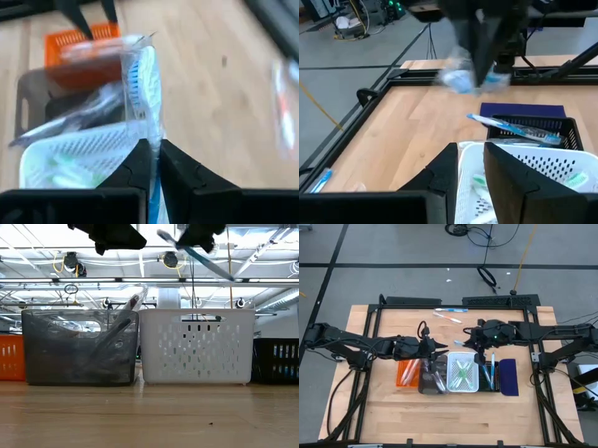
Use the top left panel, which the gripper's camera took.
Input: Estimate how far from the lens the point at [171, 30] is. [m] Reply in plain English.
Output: The range from the camera to the point at [171, 30] is 0.475 m.
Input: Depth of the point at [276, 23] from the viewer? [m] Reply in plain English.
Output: The estimated depth of the point at [276, 23] from the camera is 0.453 m.
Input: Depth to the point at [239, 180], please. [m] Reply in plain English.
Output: The distance between the lens and the point at [239, 180] is 0.325 m.
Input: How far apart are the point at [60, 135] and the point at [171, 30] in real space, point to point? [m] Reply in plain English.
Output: In the real scene, the point at [60, 135] and the point at [171, 30] are separated by 0.350 m, point to point.
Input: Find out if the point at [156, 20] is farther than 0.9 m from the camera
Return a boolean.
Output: false
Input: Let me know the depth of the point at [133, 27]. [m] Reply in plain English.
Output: The distance between the lens and the point at [133, 27] is 0.480 m.
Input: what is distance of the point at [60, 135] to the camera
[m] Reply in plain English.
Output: From the viewpoint of this photo, the point at [60, 135] is 0.268 m away.
